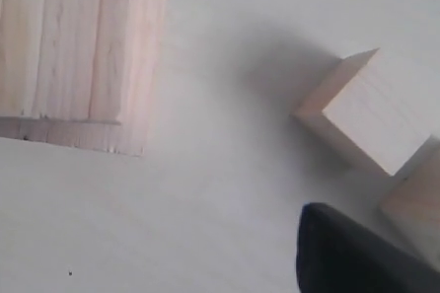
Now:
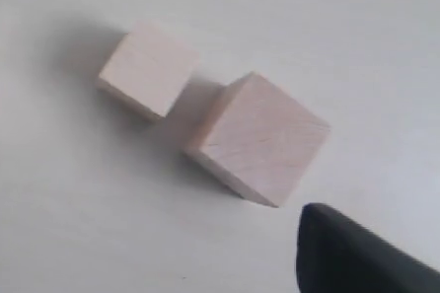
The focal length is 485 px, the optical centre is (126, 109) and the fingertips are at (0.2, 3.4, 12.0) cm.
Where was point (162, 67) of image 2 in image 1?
[399, 116]
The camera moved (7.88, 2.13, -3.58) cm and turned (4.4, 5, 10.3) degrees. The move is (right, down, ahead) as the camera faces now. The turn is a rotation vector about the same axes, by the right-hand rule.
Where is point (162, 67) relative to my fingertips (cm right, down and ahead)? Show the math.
Same point in image 1: (399, 116)
Lens distortion: small
Without the rotation = (399, 116) rotated by (-4.4, -5, -10.3) degrees = (346, 109)
Disparity in x = 346 - 162 = 184 px
Pixels from centre = 346 - 126 = 220 px
Depth = (focal length × move right - pixels from centre × move ahead) / disparity = (485 × 7.88 - 220 × (-3.58)) / 184 = (3821.8 - (-787.6)) / 184 = 4609.4 / 184 = 25.1 cm
Right of the camera = (x - centre x) × depth / focal length = (162 - 126) × 25.1 / 485 = 1.9 cm
Down from the camera = (y - centre y) × depth / focal length = (67 - 109) × 25.1 / 485 = -2.2 cm
From the fingertips = (right, down, depth) - fingertips = (1.9, -2.2, 25.1) - (0.2, 3.4, 12.0) = (1.7, -5.6, 13.1) cm
Between the fingers? no
